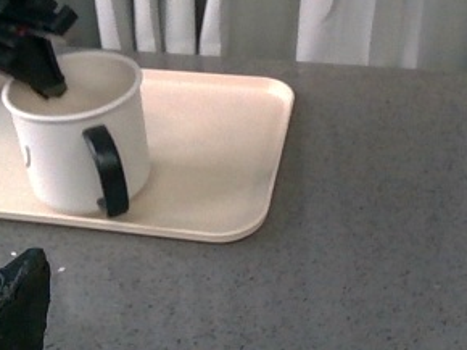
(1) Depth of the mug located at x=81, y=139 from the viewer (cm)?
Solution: It's 42 cm away.
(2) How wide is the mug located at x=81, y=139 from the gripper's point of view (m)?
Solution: About 0.08 m.
